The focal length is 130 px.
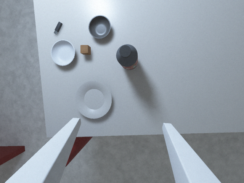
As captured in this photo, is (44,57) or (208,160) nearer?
(44,57)

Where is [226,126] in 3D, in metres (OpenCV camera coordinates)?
(0.361, 0.123, 0.456)

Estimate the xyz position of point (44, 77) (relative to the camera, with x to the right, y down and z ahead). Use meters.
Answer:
(-0.312, -0.056, 0.534)

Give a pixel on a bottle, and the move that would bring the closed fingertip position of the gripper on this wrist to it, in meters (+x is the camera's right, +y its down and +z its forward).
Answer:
(127, 57), offset (0.015, -0.114, 0.247)

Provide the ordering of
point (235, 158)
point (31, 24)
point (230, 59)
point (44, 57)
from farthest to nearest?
point (31, 24)
point (235, 158)
point (44, 57)
point (230, 59)

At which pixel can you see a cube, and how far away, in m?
(85,49), 0.478 m

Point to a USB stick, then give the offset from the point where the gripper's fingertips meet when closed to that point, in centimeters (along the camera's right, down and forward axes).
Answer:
(58,27), offset (-24.5, -26.7, 40.6)

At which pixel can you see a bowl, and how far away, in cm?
(99, 26), 49.2 cm

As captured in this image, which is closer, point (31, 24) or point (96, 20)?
point (96, 20)

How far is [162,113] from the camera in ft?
1.58

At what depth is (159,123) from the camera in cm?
48.4

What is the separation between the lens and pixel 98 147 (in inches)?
50.52

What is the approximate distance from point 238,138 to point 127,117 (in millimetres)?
1187

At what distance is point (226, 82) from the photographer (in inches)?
17.70

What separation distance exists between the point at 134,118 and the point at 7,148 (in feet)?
5.12

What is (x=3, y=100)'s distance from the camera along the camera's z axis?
4.568 feet

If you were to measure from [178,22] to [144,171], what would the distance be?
1.25m

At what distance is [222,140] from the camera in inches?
44.80

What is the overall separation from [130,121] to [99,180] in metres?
1.13

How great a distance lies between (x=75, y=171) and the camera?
1.32 m

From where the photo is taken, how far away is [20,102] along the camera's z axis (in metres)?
1.37
